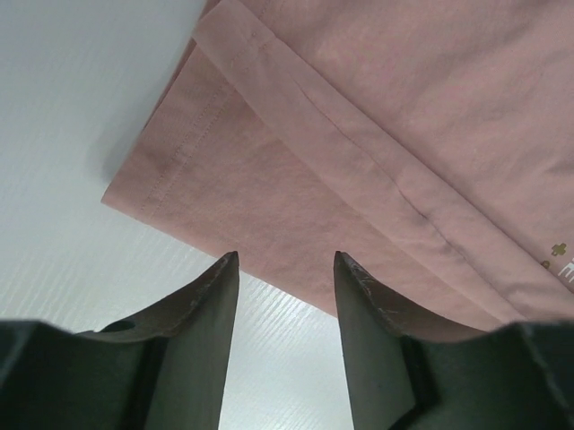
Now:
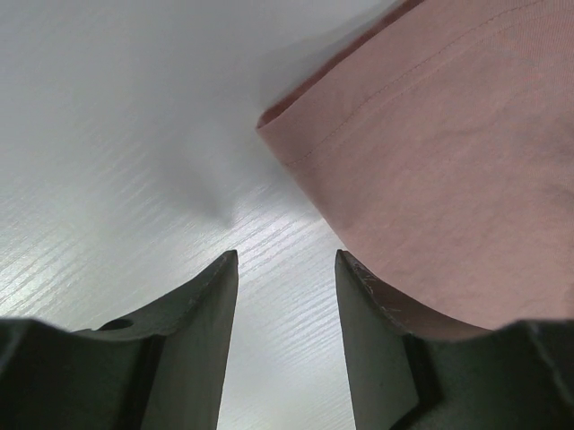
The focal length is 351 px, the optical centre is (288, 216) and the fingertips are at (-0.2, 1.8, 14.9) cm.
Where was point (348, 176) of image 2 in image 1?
[190, 209]
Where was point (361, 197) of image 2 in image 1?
[211, 221]
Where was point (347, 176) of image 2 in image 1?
[189, 210]
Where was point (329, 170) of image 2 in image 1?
[171, 210]
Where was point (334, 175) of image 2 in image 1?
[177, 212]
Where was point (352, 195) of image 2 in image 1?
[202, 222]
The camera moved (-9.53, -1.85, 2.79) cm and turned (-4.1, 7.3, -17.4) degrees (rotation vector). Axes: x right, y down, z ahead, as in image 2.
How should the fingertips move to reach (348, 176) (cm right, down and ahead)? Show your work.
Match in image 1: (190, 209)
Lens distortion: small
With the camera's turn undone = (190, 209) rotated by (4.1, -7.3, 17.4) degrees = (150, 146)
Shift in x = 150 - 348 = -198 px
Pixels from centre = 150 - 288 = -138 px
Depth = (focal length · move right - pixels from centre · move ahead) / shift = (351 · (-9.53) - (-138) · 2.79) / (-198) = (-3345.03 - (-385.02)) / (-198) = -2960.01 / (-198) = 14.9 cm
Right of the camera = (x - centre x) · depth / focal length = (348 - 288) · 14.9 / 351 = 2.5 cm
Down from the camera = (y - centre y) · depth / focal length = (176 - 216) · 14.9 / 351 = -1.7 cm
Offset = (right, down, depth) - fingertips = (2.5, -1.7, 14.9) - (-0.2, 1.8, 14.9) = (2.7, -3.5, 0.0) cm
Between the fingers? no
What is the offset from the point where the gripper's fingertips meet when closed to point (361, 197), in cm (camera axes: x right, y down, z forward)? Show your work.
Match in image 1: (211, 221)
Lens distortion: small
With the camera's turn undone = (211, 221) rotated by (4.1, -7.3, 17.4) degrees = (169, 165)
Shift in x = 169 - 361 = -192 px
Pixels from centre = 169 - 288 = -119 px
Depth = (focal length · move right - pixels from centre · move ahead) / shift = (351 · (-9.53) - (-119) · 2.79) / (-192) = (-3345.03 - (-332.01)) / (-192) = -3013.02 / (-192) = 15.7 cm
Right of the camera = (x - centre x) · depth / focal length = (361 - 288) · 15.7 / 351 = 3.3 cm
Down from the camera = (y - centre y) · depth / focal length = (197 - 216) · 15.7 / 351 = -0.8 cm
Offset = (right, down, depth) - fingertips = (3.3, -0.8, 15.7) - (-0.2, 1.8, 14.9) = (3.5, -2.6, 0.8) cm
Between the fingers? no
